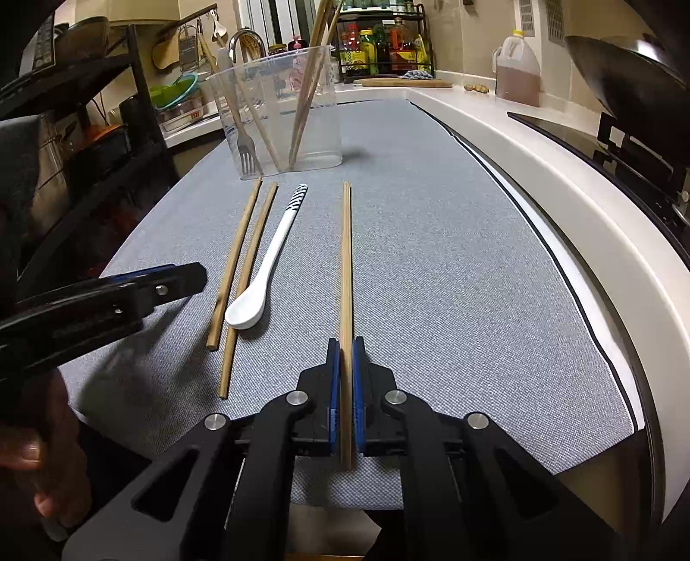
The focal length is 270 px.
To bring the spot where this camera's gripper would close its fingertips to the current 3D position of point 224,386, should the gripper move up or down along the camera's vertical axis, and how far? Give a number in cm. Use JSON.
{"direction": "down", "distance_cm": 1.8}

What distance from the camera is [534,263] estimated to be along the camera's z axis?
15.4 centimetres

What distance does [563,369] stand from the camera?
0.100 meters

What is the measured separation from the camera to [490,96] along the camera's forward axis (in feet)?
1.708

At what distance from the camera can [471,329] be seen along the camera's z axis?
13.0 cm

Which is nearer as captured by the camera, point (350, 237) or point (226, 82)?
point (350, 237)

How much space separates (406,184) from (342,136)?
0.706 feet

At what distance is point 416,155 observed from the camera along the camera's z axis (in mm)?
300

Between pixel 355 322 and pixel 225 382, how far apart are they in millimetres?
78

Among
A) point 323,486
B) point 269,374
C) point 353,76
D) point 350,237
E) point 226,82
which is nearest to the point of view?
point 323,486

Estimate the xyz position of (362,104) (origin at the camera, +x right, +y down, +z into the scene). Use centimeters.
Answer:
(4.8, -46.8, 58.5)

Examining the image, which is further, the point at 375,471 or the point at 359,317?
the point at 359,317

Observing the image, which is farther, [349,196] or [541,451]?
[349,196]

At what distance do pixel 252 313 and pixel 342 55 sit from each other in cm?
118.4

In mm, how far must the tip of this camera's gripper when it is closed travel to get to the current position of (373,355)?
13

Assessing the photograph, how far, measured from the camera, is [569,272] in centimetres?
14.0

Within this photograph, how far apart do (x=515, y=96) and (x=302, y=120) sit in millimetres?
679

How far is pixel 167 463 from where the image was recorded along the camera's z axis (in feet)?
0.141

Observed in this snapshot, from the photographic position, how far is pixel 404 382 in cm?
11.6

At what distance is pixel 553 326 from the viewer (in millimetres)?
119

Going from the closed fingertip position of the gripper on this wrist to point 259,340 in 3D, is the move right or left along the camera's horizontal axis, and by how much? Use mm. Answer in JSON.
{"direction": "left", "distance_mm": 49}

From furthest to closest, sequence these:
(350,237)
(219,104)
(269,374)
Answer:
1. (219,104)
2. (350,237)
3. (269,374)

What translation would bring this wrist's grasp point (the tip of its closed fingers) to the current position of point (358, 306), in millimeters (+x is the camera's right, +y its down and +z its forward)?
(7, -23, 22)

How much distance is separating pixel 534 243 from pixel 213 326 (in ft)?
0.784

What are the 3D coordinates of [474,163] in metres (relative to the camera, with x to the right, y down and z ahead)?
(0.156, -0.142, 0.269)

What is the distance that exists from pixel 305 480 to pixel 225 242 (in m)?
0.196

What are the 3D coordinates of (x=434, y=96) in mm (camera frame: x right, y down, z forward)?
(189, -393, 434)
